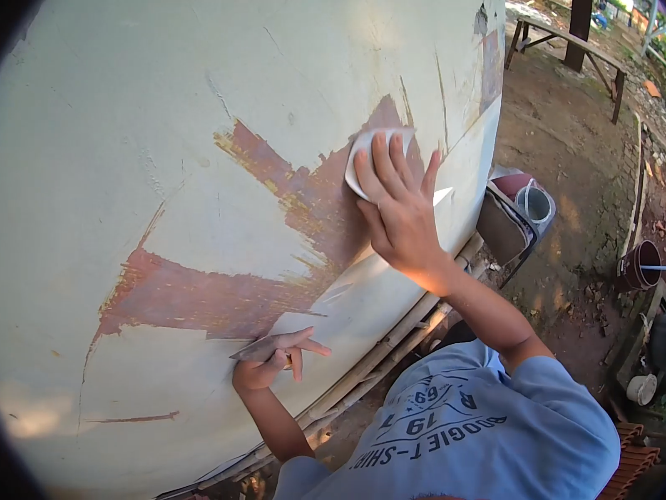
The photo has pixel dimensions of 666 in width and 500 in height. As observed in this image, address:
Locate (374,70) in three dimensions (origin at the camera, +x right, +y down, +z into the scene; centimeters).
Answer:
(3.3, -15.8, 18.3)

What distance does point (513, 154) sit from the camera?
63.24 inches

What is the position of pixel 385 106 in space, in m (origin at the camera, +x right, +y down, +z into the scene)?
(0.051, -0.143, 0.223)

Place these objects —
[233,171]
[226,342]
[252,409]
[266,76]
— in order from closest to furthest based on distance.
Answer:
[266,76] < [233,171] < [226,342] < [252,409]

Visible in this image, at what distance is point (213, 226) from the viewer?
0.19m

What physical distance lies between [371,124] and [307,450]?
582mm

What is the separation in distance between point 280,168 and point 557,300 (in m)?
1.89

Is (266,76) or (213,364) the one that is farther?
(213,364)

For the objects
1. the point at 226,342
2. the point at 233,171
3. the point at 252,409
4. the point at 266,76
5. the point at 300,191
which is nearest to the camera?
the point at 266,76

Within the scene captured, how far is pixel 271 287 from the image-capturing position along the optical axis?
297mm

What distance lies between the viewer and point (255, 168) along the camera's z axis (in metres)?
0.18

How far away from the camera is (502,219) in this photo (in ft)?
2.53

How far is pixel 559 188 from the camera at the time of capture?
1381 millimetres

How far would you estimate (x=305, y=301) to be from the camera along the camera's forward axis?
0.38 m

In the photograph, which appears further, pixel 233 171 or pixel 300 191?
pixel 300 191

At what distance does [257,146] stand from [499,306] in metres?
0.36

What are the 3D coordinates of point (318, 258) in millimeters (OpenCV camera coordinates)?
(-19, 11, 325)

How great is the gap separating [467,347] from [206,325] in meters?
0.58

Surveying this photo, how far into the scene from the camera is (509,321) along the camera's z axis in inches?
11.76

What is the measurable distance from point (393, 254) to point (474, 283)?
135 millimetres

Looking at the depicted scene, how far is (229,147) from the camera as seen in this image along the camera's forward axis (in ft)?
0.51

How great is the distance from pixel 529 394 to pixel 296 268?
341 mm

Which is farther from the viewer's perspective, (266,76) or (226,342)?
(226,342)
